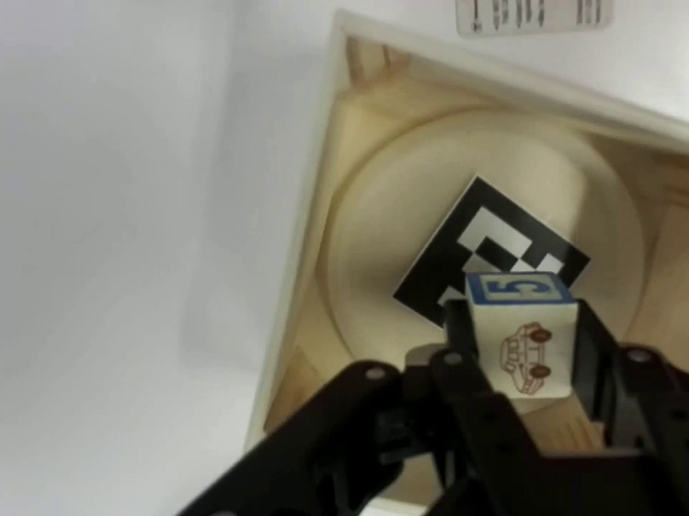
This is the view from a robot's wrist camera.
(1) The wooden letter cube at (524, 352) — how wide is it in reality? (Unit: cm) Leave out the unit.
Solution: 2.9
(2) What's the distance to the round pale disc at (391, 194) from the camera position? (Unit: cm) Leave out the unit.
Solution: 18.3
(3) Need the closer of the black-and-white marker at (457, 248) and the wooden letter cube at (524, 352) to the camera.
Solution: wooden letter cube
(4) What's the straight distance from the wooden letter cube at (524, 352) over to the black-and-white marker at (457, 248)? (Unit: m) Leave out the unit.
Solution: 0.052
